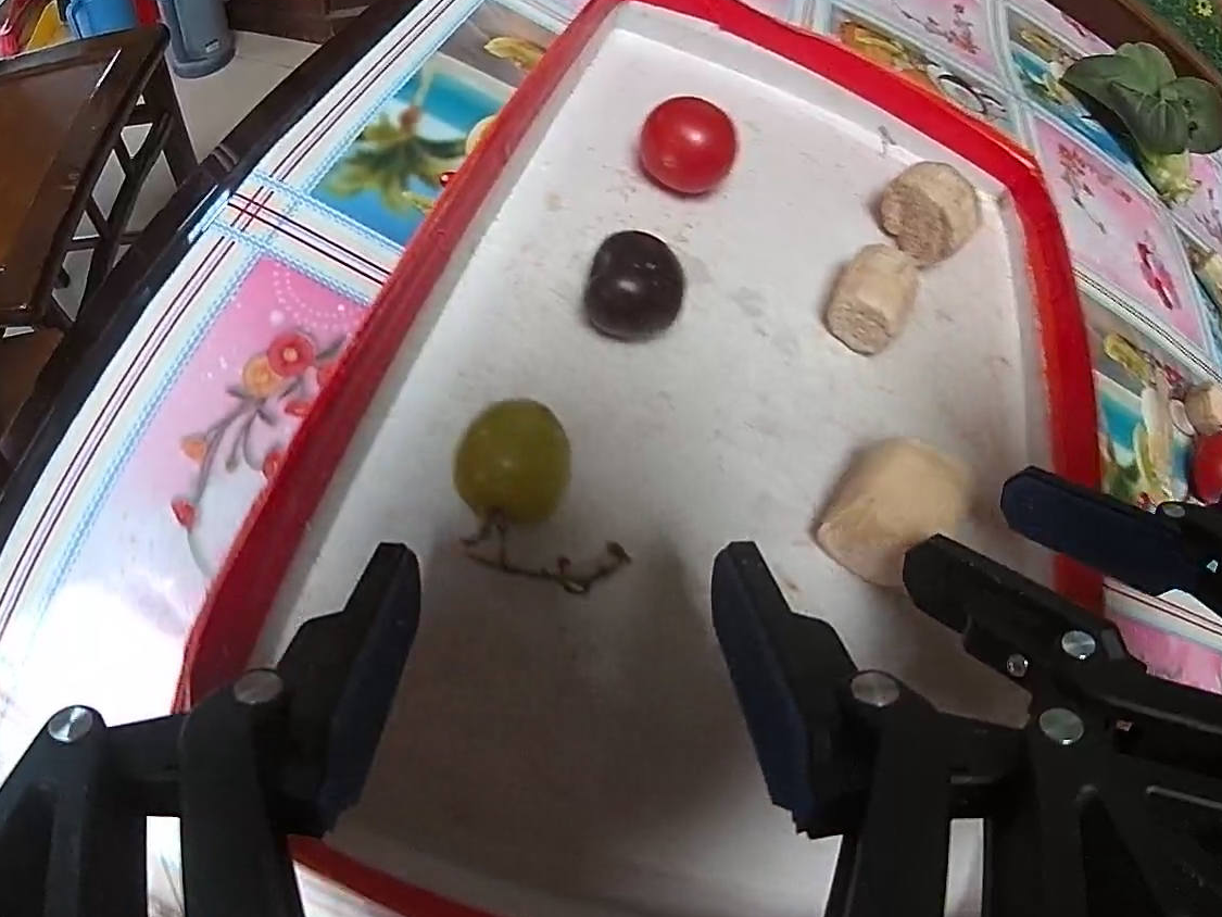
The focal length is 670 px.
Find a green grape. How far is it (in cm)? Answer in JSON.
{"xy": [515, 457], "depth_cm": 13.4}
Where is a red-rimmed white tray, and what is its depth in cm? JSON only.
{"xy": [563, 801], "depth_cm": 12.1}
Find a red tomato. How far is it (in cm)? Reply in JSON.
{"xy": [690, 138], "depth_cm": 18.5}
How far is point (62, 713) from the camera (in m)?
0.061
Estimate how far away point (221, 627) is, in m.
0.107
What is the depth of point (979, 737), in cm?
6.5
